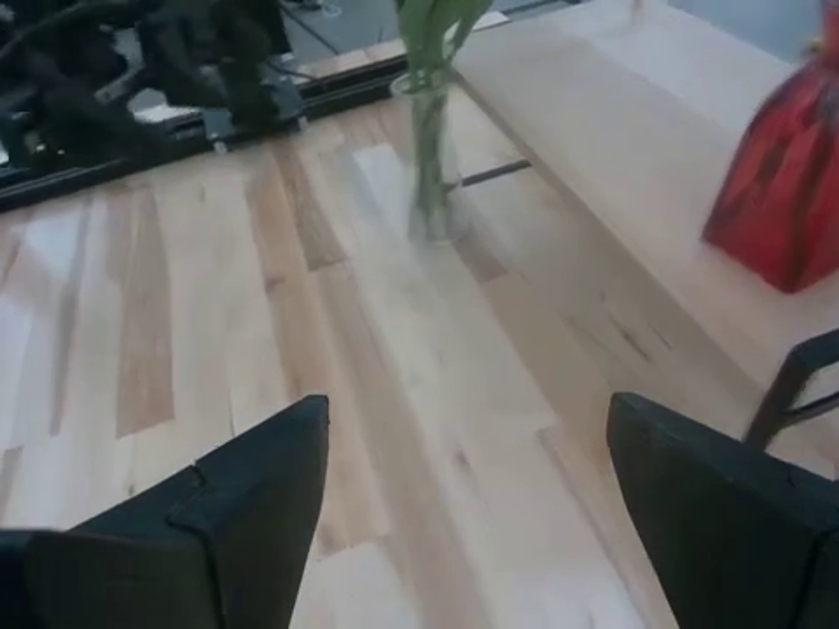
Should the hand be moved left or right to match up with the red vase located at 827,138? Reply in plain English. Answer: For alignment with the red vase located at 827,138, the direction of travel is right.
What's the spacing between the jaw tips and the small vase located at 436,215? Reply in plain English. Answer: Straight-line range from the fingertips to the small vase located at 436,215: 44.5 centimeters.
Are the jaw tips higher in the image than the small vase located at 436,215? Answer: No.
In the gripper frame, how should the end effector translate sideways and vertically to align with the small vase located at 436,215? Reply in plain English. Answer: The sideways and vertical offset from the gripper's axis to the small vase located at 436,215 is 0.7 centimeters right and 4.4 centimeters down.
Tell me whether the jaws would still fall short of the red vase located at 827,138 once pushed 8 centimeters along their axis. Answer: yes
